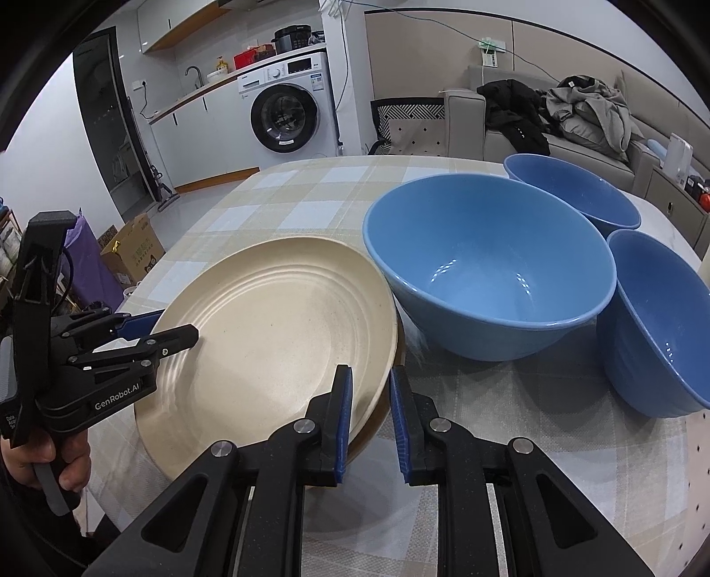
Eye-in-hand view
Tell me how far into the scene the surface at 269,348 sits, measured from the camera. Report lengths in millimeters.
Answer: 176 mm.
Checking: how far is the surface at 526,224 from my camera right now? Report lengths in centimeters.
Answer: 21.3 cm.
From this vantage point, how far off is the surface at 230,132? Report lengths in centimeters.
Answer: 166.4 cm.
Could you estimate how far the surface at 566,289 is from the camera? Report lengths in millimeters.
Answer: 173 mm.
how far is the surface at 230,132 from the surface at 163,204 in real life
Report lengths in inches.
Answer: 43.9 in.
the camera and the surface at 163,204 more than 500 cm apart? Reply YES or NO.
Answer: NO.
